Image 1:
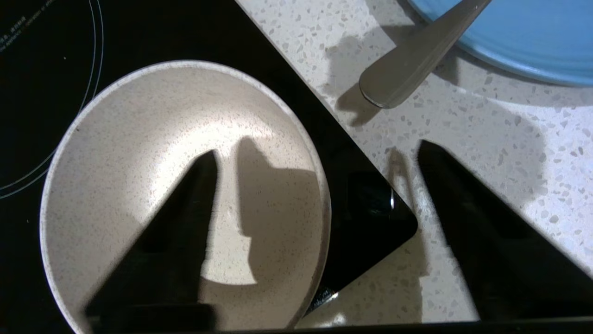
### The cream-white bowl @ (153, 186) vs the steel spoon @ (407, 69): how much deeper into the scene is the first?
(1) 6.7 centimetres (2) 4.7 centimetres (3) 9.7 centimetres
2

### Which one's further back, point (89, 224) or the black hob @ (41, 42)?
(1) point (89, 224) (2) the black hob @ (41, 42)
2

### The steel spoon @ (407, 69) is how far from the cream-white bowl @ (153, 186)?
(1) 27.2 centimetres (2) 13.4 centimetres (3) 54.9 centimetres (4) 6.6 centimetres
2

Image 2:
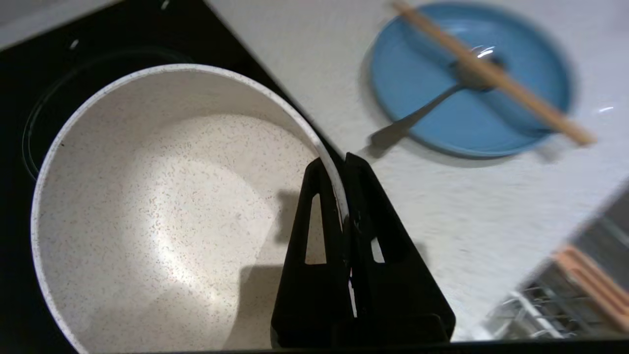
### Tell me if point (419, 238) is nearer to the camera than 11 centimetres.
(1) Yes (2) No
2

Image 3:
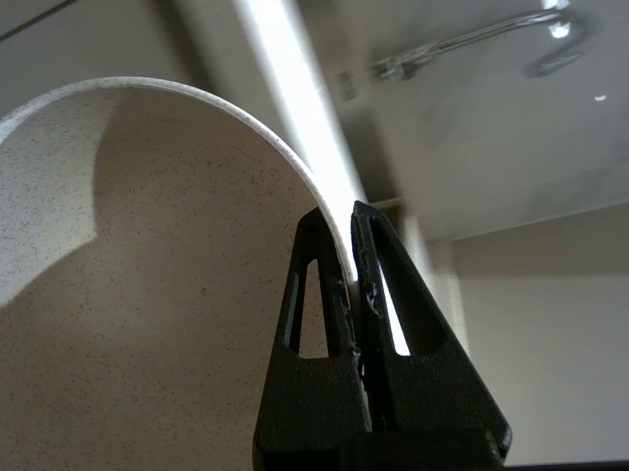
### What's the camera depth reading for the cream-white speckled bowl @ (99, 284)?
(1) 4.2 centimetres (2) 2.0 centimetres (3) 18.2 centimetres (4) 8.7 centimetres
3

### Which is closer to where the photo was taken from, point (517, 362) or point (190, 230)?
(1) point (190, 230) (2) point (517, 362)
1

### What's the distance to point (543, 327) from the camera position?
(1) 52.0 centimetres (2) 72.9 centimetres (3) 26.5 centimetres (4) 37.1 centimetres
2

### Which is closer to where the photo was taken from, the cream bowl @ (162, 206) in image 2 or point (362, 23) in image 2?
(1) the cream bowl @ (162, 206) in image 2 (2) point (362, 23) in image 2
1

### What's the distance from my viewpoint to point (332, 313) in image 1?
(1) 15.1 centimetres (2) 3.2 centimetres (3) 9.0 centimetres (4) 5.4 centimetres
1

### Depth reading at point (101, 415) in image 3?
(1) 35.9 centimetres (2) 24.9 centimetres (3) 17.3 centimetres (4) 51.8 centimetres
3

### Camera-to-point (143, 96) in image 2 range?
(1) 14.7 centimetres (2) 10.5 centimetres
1

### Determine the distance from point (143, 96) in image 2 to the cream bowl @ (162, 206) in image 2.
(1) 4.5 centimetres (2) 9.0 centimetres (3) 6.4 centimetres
3

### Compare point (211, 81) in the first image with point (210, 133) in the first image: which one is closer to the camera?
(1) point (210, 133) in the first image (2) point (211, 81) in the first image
2

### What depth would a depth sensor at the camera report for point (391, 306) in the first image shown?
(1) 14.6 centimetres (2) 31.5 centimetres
1

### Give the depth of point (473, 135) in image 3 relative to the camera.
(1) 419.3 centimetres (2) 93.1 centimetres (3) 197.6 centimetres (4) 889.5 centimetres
2

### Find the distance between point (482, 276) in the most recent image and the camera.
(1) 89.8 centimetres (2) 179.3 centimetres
1

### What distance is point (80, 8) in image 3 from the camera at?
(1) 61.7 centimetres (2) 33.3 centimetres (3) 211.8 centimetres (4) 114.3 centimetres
2

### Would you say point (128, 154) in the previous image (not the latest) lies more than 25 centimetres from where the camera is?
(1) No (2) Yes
1

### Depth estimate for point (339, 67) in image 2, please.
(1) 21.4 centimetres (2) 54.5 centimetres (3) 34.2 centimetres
3

